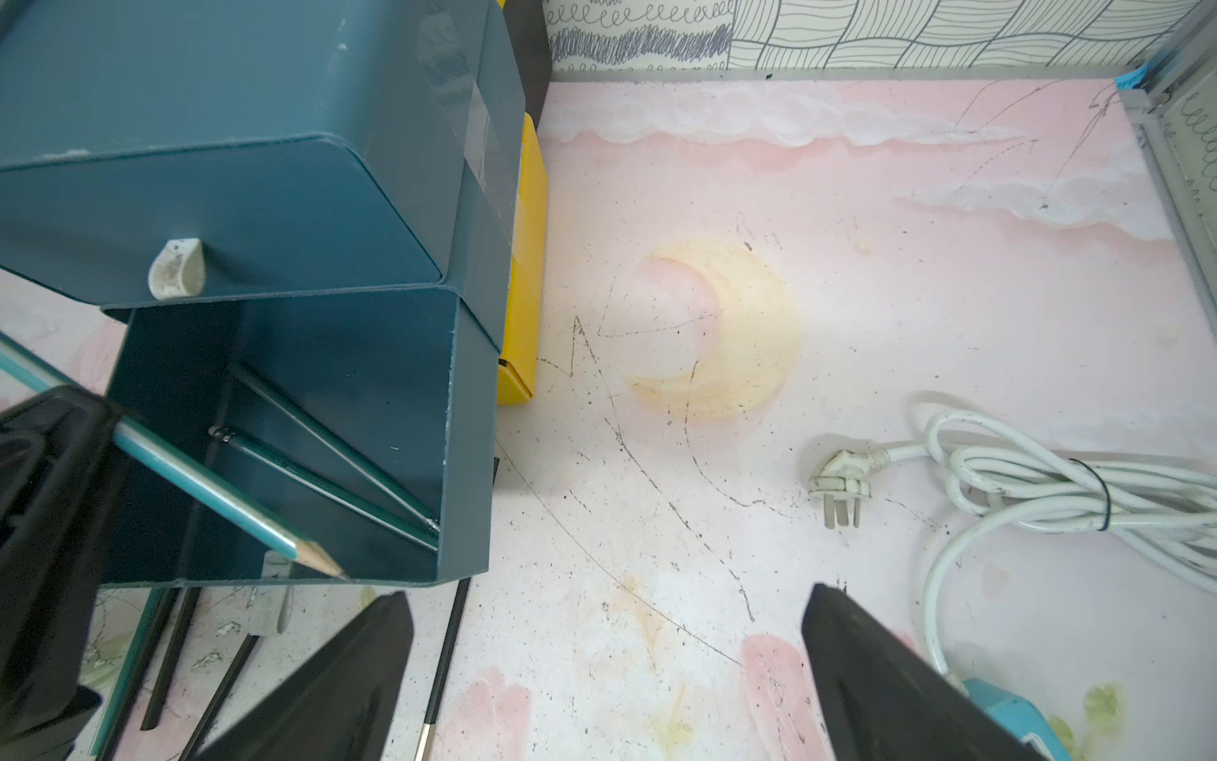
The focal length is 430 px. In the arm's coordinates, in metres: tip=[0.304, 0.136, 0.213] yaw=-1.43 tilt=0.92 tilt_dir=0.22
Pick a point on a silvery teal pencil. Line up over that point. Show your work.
Silvery teal pencil: pixel (218, 487)
Going straight down, the gripper lands at: (635, 601)
Gap right in the image ≈ -0.127 m
Gap up in the image ≈ 0.031 m
Image right, in the arm's axes = (cos(yaw), sin(yaw)) = (cos(-1.43), sin(-1.43)) = (0.140, -0.990)
Image up, in the arm's axes = (-sin(yaw), cos(yaw)) = (0.990, 0.140)
Move = gap right · image right + gap up · image up = -0.127 · (0.140, -0.990) + 0.031 · (0.990, 0.140) = (0.013, 0.130) m
New position = tip + move = (0.304, 0.136) + (0.013, 0.130) = (0.317, 0.266) m
Length of the move = √(0.013² + 0.130²) = 0.131 m
Lined up before moving (within 0.02 m)? 0.131 ≥ 0.02, so no
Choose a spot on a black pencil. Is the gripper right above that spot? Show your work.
Black pencil: pixel (448, 646)
Going straight down, the gripper lands at: (635, 601)
Gap right in the image ≈ -0.120 m
Gap up in the image ≈ -0.026 m
Image right, in the arm's axes = (cos(yaw), sin(yaw)) = (cos(-1.43), sin(-1.43)) = (0.140, -0.990)
Image up, in the arm's axes = (-sin(yaw), cos(yaw)) = (0.990, 0.140)
Move = gap right · image right + gap up · image up = -0.120 · (0.140, -0.990) + (-0.026) · (0.990, 0.140) = (-0.043, 0.115) m
New position = tip + move = (0.304, 0.136) + (-0.043, 0.115) = (0.261, 0.251) m
Length of the move = √((-0.043)² + 0.115²) = 0.123 m
Lined up (within 0.02 m)? 0.123 ≥ 0.02, so no
